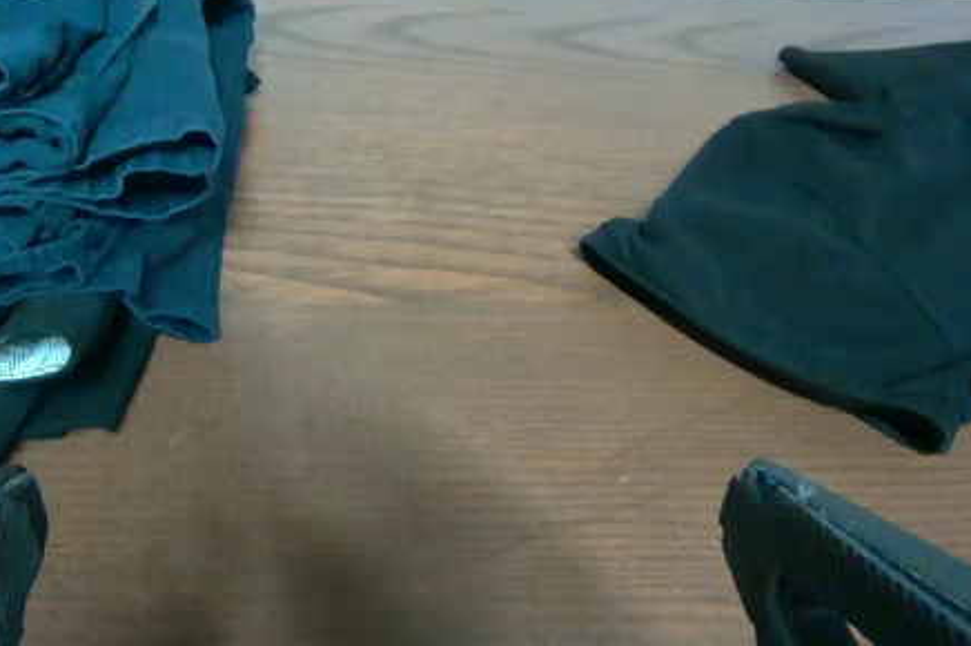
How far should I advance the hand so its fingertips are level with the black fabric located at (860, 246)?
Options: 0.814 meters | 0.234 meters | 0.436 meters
0.234 meters
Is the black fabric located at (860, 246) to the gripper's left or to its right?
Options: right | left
right
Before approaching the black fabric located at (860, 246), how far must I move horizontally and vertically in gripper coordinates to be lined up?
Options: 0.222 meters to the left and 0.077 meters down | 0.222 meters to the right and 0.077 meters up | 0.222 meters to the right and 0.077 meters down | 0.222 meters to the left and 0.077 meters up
0.222 meters to the right and 0.077 meters down
